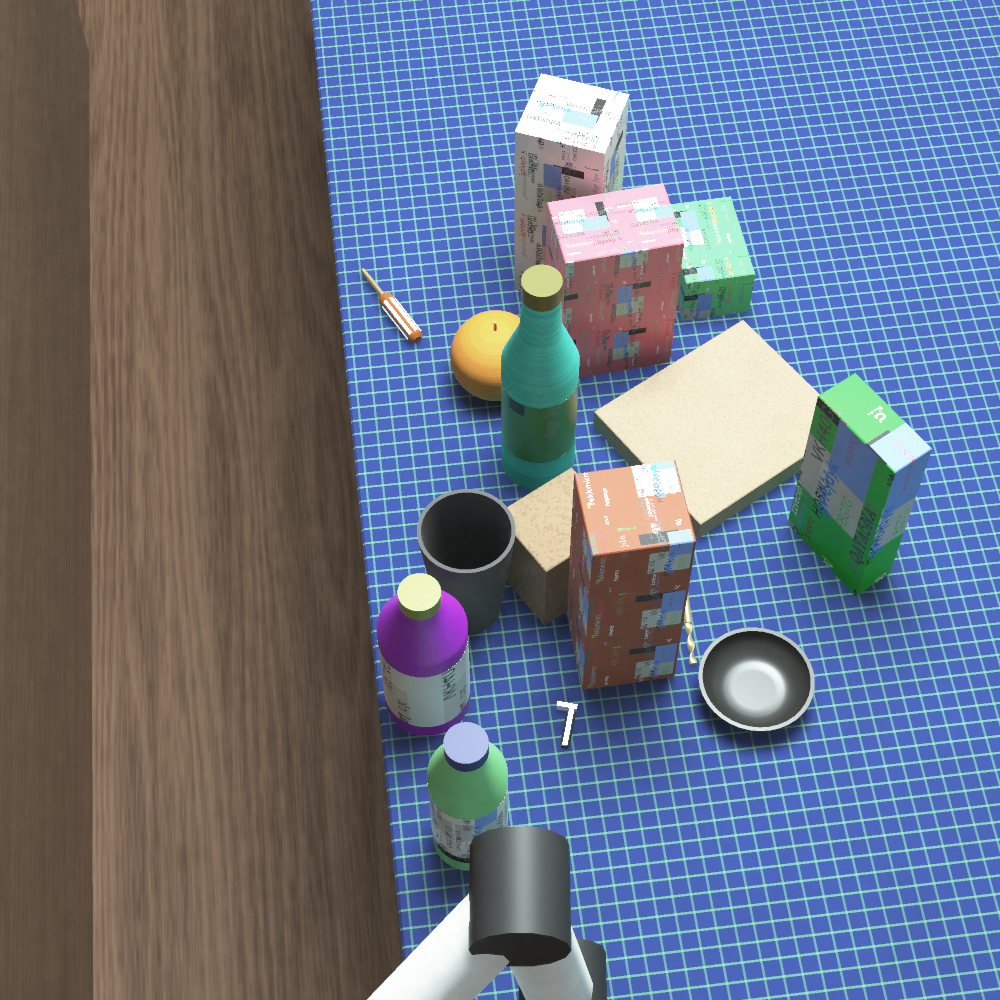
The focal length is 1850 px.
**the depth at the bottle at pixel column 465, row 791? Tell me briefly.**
Its depth is about 4 feet.

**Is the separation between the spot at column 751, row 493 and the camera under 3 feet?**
nope

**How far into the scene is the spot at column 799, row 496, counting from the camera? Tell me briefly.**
Roughly 5 feet from the viewpoint.

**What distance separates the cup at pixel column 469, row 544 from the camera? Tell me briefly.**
About 5 feet.

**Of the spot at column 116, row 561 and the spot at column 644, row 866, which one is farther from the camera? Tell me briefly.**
The spot at column 116, row 561 lies farther out.

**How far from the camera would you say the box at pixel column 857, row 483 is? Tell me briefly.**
Estimated at 4 feet.

